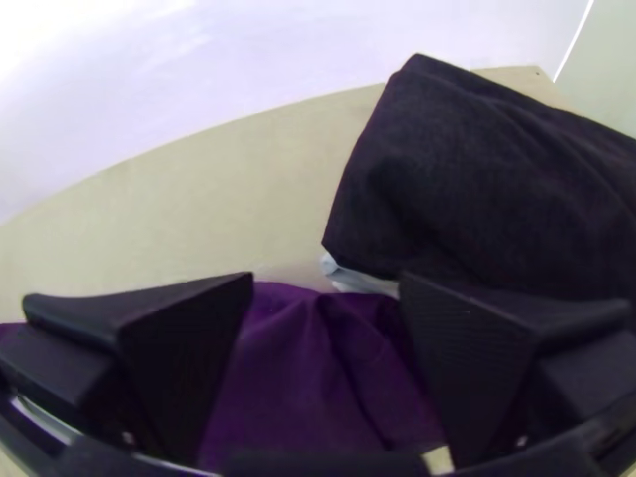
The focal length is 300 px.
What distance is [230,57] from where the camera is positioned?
35.4 cm

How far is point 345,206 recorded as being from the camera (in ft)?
0.568

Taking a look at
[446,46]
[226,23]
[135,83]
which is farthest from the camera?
[446,46]

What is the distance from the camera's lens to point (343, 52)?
15.35 inches

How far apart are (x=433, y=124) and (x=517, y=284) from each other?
0.100 m

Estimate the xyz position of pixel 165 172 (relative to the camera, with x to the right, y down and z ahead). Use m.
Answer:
(-0.167, -0.067, 0.296)

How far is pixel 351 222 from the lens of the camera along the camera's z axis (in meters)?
0.170

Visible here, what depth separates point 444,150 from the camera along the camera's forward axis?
147mm

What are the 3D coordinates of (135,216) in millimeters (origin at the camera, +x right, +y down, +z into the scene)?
(-192, -17, 278)

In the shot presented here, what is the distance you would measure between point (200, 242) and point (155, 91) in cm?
27.2

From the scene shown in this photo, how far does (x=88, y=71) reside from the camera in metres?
0.284

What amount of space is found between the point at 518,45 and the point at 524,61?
0.058m

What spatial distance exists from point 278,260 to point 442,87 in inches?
7.12

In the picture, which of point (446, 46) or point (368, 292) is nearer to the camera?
point (368, 292)

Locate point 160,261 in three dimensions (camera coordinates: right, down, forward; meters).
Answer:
(-0.148, 0.025, 0.258)

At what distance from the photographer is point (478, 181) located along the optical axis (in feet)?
0.451

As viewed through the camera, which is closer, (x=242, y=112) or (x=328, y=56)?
(x=328, y=56)

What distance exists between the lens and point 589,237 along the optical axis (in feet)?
0.362

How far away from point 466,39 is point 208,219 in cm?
50.0

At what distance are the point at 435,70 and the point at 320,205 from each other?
5.80 inches

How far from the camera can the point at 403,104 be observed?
0.560 feet

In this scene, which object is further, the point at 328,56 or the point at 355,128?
the point at 328,56

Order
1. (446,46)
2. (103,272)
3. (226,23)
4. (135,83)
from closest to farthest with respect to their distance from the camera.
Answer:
1. (103,272)
2. (226,23)
3. (135,83)
4. (446,46)
